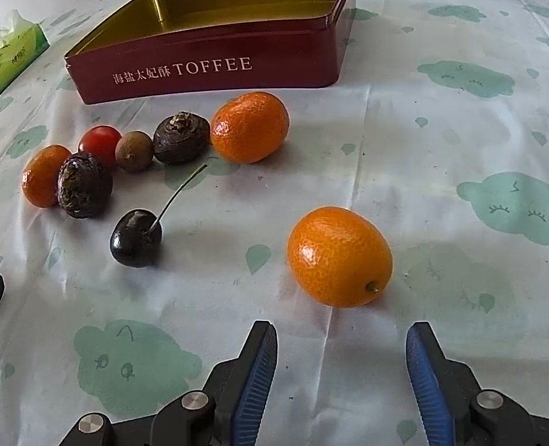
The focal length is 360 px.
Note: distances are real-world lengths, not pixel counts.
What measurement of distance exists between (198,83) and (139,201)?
103 mm

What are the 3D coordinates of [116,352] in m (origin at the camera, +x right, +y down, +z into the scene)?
(-0.074, 0.057, 0.146)

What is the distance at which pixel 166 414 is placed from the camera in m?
0.072

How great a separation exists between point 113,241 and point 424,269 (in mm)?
142

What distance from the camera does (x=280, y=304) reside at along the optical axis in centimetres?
14.6

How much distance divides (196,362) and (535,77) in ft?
0.994

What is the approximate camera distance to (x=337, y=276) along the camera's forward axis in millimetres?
121

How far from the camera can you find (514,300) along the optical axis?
12.5cm

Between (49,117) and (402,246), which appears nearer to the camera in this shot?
(402,246)

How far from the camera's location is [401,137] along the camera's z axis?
19.1 centimetres

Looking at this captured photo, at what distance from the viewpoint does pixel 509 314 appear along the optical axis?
0.122 meters

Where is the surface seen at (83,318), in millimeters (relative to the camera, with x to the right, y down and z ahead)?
(-98, 45, 160)

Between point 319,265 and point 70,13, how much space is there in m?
0.836

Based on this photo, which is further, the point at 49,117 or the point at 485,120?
the point at 49,117

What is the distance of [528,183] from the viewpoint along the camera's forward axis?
0.518 feet

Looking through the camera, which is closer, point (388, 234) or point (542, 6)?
point (388, 234)

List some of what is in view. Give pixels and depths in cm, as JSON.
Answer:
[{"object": "small oval orange", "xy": [338, 257], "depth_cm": 12.1}, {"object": "tin", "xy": [214, 68], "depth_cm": 23.2}]

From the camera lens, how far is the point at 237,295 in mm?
152
